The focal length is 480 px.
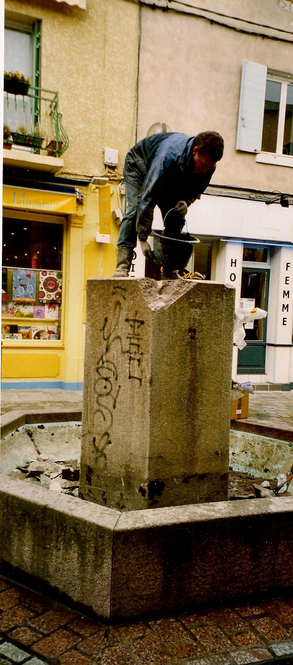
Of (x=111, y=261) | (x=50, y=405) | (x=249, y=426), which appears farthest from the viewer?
(x=111, y=261)

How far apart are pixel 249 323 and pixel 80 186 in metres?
4.55

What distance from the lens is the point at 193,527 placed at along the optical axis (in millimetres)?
2209

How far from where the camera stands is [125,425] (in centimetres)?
282

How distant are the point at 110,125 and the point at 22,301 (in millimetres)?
3688

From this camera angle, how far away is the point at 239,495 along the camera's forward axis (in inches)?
140

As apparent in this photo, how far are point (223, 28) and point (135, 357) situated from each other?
9431 millimetres

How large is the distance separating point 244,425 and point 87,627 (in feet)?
7.80

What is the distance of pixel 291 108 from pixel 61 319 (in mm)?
6854

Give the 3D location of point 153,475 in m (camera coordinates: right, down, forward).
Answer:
(0.04, 0.79, 2.68)

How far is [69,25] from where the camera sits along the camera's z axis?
8.57 metres

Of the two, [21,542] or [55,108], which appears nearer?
[21,542]

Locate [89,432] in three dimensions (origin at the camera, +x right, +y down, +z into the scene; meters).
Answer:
(-0.36, 0.64, 3.07)

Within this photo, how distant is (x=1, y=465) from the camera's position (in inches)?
141

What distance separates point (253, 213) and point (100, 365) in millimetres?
7980

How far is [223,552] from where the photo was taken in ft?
7.51

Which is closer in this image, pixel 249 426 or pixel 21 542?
pixel 21 542

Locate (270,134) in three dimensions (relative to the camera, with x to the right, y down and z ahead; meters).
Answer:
(2.68, -4.29, 10.51)

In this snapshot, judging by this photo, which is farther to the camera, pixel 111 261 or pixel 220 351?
pixel 111 261

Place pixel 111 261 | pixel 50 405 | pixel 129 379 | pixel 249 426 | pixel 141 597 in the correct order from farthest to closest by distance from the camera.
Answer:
1. pixel 111 261
2. pixel 50 405
3. pixel 249 426
4. pixel 129 379
5. pixel 141 597

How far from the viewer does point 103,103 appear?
29.5 feet

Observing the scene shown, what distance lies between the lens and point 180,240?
280cm

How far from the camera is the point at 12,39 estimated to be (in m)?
8.48
